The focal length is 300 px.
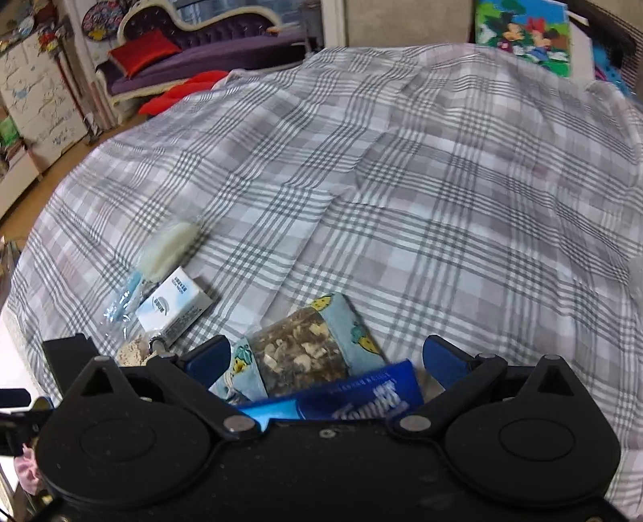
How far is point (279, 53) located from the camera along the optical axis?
1042mm

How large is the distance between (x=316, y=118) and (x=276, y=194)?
0.202 metres

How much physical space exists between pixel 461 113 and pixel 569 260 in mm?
274

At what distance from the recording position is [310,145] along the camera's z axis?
0.431 meters

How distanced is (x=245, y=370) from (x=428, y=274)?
0.602 ft

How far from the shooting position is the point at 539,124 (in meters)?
0.358

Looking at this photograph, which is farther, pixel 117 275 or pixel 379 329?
pixel 117 275

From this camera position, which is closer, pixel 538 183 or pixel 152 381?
pixel 152 381

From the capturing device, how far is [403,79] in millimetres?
458

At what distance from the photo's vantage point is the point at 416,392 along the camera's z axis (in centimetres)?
16.2

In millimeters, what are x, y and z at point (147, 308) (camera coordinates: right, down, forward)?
(-185, 45, 263)

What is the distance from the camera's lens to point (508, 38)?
46.0 centimetres

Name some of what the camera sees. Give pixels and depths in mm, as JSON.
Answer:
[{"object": "purple sofa", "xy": [209, 35], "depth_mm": 1421}, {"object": "plaid bedspread", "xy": [441, 180], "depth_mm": 362}, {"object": "light-blue pouch", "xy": [306, 349], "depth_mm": 215}, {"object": "blue tissue pack", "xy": [345, 395], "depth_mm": 167}]

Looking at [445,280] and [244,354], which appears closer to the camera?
[244,354]

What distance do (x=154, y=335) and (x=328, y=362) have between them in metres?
0.167

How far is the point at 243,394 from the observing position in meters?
0.197

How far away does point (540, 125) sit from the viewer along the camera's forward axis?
14.05 inches

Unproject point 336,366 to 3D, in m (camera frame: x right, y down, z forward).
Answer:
(0.005, 0.075, 0.211)
